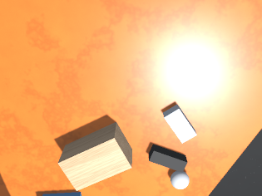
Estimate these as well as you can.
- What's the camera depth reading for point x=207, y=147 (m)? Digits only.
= 0.479
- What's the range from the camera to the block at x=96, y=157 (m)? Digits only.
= 0.429
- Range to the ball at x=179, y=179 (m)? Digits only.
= 0.470
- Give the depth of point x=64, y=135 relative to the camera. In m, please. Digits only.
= 0.475
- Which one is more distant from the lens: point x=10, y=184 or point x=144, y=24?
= point x=10, y=184
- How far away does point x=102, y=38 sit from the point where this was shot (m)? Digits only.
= 0.422
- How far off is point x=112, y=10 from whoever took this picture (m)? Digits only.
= 0.408
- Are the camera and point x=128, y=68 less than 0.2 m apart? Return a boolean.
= False
